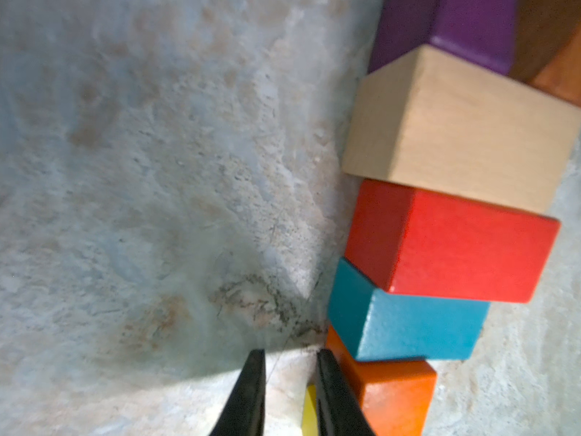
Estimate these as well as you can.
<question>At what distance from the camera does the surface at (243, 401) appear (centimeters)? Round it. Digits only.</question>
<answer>7</answer>
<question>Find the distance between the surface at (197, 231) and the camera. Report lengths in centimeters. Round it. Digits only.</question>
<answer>8</answer>
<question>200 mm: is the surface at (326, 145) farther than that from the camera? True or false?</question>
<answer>False.</answer>
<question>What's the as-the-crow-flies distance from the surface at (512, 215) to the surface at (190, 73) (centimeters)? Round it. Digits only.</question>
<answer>10</answer>
